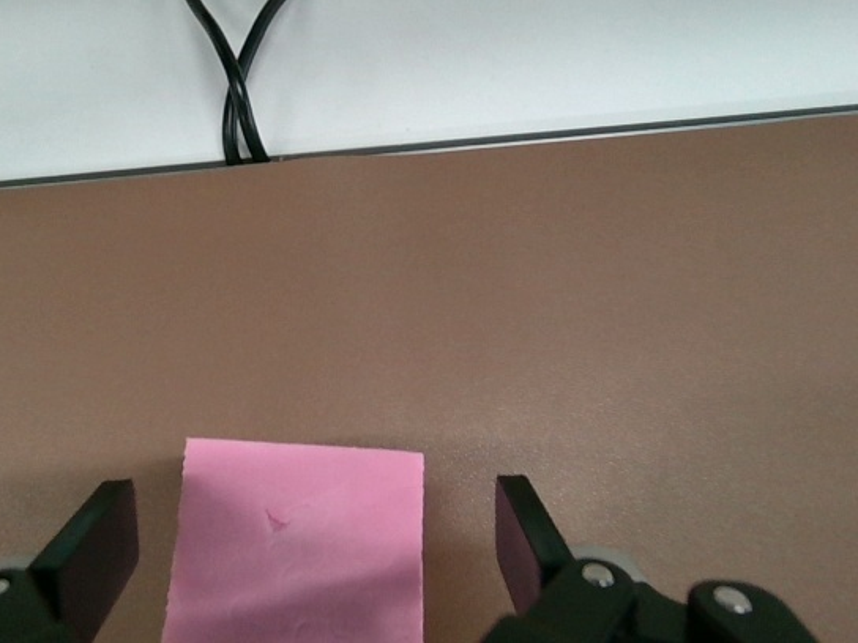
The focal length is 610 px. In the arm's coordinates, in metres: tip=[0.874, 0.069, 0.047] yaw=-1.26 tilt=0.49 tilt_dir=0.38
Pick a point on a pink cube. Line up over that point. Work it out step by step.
Pink cube: at (297, 547)
Going straight down, the gripper lands at: (316, 489)
Error right in the image ≈ -0.005 m
Error up in the image ≈ -0.014 m
Image right, in the arm's axes = (cos(yaw), sin(yaw)) = (cos(-1.26), sin(-1.26)) = (0.306, -0.952)
Image up, in the arm's axes = (-sin(yaw), cos(yaw)) = (0.952, 0.306)
Move = error right × image right + error up × image up = -0.005 × (0.306, -0.952) + (-0.014) × (0.952, 0.306) = (-0.015, 0.000) m
Target = tip + move = (0.874, 0.069) + (-0.015, 0.000) = (0.859, 0.069) m
Length of the move = √((-0.015)² + 0.000²) = 0.015 m
Lined up before moving (within 0.02 m)? 0.015 < 0.02, so yes
